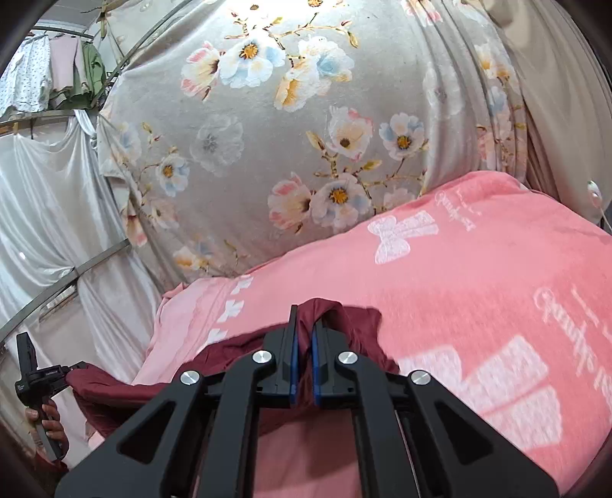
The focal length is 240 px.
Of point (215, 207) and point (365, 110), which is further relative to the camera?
point (215, 207)

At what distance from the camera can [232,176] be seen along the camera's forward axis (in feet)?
2.54

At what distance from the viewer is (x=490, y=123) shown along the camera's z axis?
548mm

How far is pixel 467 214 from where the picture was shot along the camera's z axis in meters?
0.60

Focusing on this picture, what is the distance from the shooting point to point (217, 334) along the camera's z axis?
0.70 m

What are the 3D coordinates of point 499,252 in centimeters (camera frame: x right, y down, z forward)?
(43.8, 0.8, 39.9)

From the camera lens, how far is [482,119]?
1.835ft

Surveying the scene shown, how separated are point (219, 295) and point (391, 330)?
72.0cm

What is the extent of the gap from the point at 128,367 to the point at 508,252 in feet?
4.14

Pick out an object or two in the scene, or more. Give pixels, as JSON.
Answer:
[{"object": "maroon garment", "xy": [363, 328]}]

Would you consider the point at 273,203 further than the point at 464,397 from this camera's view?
Yes

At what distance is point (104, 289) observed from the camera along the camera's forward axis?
0.68m

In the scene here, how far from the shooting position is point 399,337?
37.8cm

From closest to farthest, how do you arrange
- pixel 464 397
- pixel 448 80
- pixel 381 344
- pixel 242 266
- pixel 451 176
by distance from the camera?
1. pixel 464 397
2. pixel 381 344
3. pixel 448 80
4. pixel 451 176
5. pixel 242 266

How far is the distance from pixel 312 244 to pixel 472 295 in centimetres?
64.1

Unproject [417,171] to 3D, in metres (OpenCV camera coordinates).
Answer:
(0.403, -0.279, 0.752)

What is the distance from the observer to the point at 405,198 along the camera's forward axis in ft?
2.69

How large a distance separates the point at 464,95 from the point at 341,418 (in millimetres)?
955
